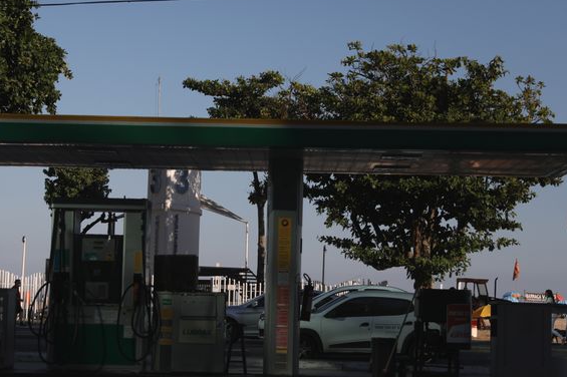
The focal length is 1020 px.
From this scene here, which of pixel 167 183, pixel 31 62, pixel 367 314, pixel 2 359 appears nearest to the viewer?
pixel 2 359

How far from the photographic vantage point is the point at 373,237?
36.8 m

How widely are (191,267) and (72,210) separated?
6.79 feet

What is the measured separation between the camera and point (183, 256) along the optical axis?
16.1 metres

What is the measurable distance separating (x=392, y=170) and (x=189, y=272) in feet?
12.7

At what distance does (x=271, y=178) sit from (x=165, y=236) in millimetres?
12709

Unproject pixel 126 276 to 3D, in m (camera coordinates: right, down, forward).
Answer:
(-2.35, 1.32, 15.18)

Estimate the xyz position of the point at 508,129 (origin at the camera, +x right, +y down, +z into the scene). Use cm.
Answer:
(314, -82, 1431)

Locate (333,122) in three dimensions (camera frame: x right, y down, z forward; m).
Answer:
(0.71, -0.93, 14.40)

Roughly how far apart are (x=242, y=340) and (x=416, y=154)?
3.88 m

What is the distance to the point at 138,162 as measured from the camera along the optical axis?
16741 mm

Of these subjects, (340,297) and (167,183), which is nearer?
(340,297)

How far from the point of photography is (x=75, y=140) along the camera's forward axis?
1438 centimetres

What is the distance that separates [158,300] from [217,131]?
271 centimetres

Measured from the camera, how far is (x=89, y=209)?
15327 millimetres

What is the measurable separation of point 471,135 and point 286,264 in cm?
335

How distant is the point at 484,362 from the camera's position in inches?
925

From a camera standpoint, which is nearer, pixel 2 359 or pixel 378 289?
pixel 2 359

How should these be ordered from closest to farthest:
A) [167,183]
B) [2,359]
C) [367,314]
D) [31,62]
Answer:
[2,359]
[367,314]
[167,183]
[31,62]

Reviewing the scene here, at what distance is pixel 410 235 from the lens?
1433 inches

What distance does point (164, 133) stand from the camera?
14.3 m

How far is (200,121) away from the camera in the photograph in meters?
14.4

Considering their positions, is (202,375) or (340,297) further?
(340,297)
